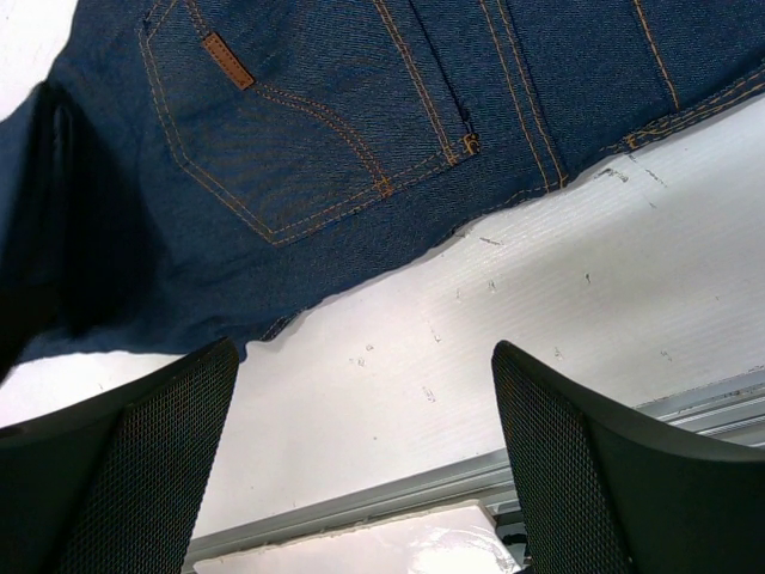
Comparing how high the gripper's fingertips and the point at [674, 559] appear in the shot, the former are higher.
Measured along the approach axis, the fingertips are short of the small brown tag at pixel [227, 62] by 175 mm.
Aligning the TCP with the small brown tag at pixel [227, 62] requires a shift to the left.
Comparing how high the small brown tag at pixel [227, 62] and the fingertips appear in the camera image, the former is higher.
